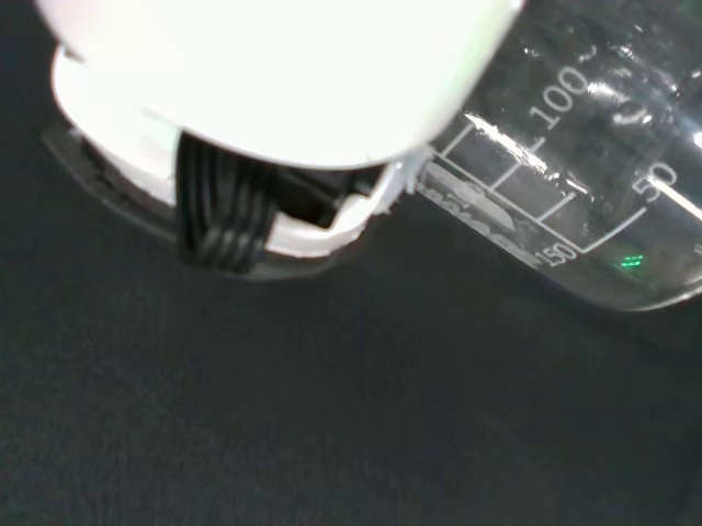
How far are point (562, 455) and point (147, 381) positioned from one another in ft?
0.587

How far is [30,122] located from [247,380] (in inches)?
4.79

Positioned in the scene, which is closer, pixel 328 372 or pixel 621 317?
pixel 328 372

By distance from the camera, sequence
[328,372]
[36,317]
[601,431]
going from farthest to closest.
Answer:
[601,431], [328,372], [36,317]

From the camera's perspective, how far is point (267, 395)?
0.260 m

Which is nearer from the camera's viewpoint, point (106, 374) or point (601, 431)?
point (106, 374)

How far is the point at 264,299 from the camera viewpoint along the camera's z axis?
0.261m

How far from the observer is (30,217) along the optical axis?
23.8 centimetres

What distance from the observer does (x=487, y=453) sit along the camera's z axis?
286 mm

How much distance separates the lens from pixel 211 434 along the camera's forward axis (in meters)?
0.254

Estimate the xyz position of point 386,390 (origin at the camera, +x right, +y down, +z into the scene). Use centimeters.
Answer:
(1.3, 5.2, 27.4)

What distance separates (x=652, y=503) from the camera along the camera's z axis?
308mm

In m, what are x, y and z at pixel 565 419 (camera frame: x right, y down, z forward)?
(0.093, 0.069, 0.298)

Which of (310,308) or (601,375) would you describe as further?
(601,375)

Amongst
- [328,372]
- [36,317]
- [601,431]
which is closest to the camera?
[36,317]

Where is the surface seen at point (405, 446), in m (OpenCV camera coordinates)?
(0.021, 0.075, 0.276)

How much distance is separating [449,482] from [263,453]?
0.080 meters

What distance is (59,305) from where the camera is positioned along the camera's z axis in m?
0.240

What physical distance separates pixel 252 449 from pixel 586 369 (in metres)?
0.151

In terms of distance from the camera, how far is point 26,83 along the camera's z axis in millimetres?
239

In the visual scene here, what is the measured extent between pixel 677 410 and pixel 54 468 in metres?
0.266

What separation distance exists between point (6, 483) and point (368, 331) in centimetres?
14.1

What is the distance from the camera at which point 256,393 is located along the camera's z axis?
0.259 m
